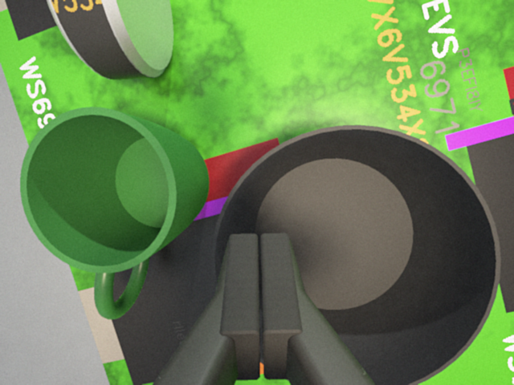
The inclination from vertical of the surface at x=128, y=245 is 3 degrees.
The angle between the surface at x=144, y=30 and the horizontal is 90 degrees.
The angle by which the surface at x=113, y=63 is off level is 71 degrees.
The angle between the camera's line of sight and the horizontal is 81 degrees.
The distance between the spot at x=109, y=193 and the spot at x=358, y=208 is 7.2 in.
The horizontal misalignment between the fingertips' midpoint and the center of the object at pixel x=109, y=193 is 3.6 in.
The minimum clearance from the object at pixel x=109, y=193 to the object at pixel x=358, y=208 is 0.8 in.
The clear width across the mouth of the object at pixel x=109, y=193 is 3.1 in.
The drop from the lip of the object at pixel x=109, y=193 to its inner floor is 2.9 in.
